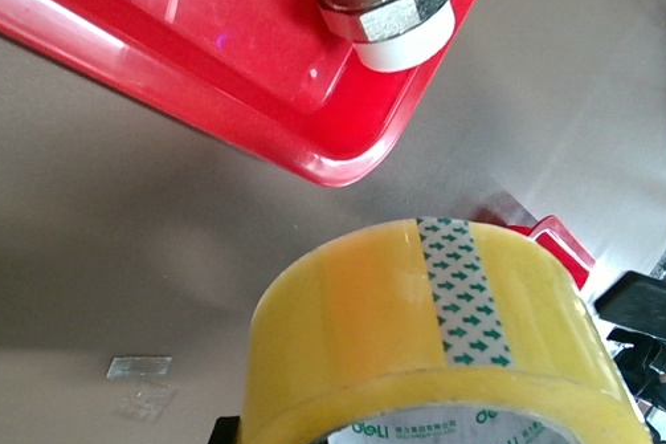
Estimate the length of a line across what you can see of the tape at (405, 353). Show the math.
Actual size ~ 9.2 cm
Edge pixels: (247, 374), (623, 381)
Size in the image = sqrt((623 - 247)**2 + (381 - 374)**2) = 376 px
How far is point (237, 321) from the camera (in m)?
0.268
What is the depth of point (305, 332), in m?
0.128
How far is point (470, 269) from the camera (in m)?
0.125
